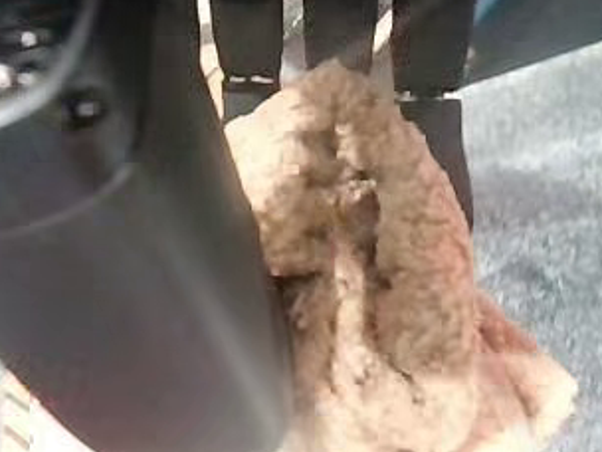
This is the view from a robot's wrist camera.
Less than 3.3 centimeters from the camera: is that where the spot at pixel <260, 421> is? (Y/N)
N.
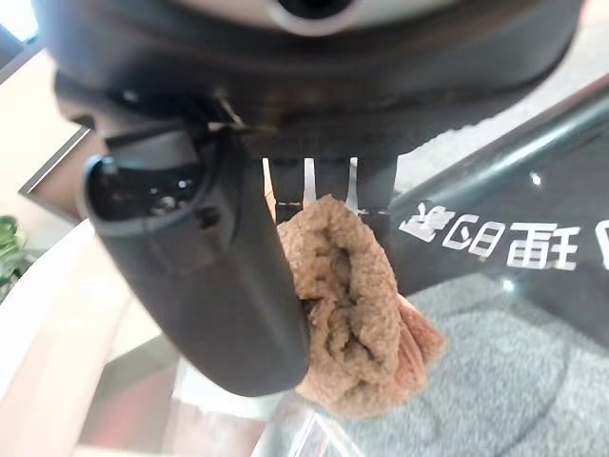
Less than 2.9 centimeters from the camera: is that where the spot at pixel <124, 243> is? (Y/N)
N.
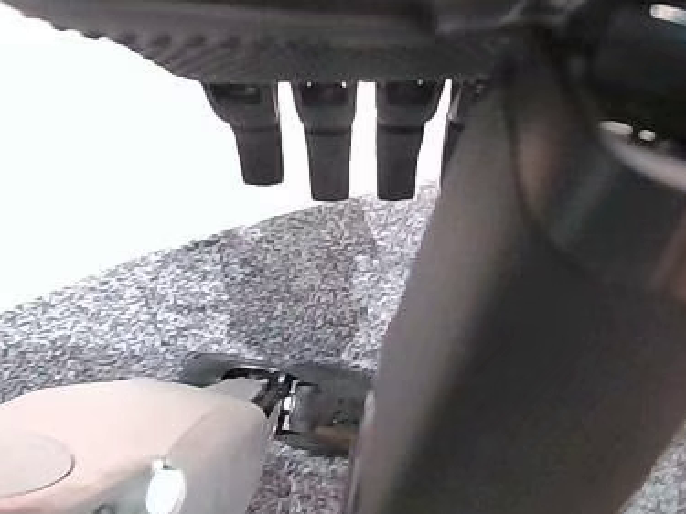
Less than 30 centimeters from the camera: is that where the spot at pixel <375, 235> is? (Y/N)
N.
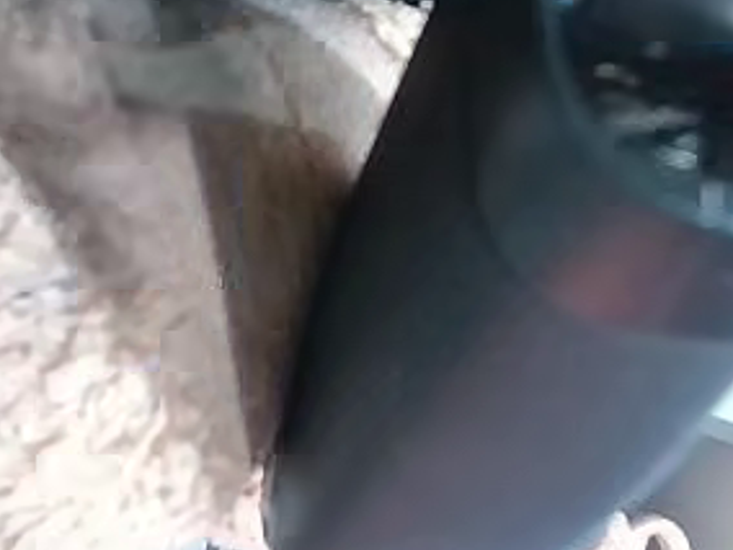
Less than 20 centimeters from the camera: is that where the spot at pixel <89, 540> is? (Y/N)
Y.
